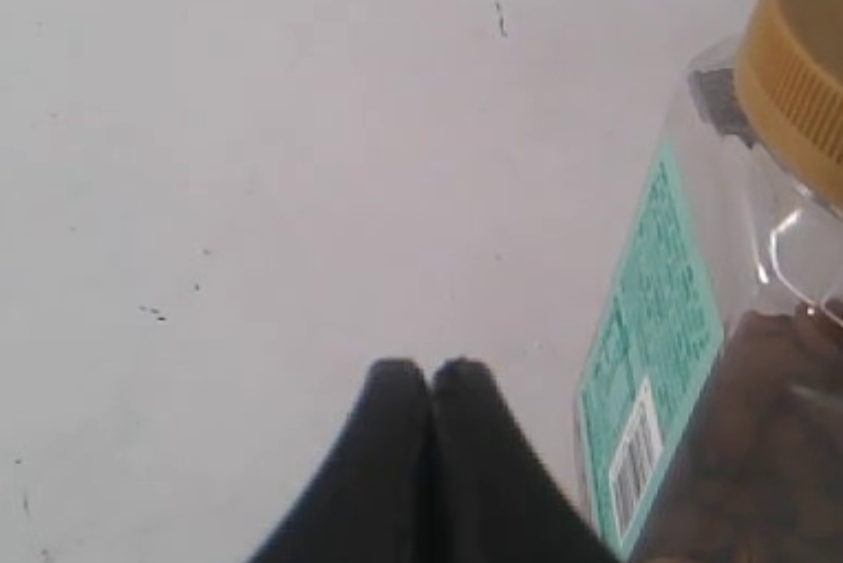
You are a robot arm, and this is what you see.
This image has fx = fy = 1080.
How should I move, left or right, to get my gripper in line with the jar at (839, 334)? Hmm, right.
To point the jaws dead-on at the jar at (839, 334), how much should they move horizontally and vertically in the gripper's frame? You'd move 6.9 centimetres to the right and 2.1 centimetres down.
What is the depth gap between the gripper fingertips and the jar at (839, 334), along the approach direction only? Looks like 5.9 centimetres.
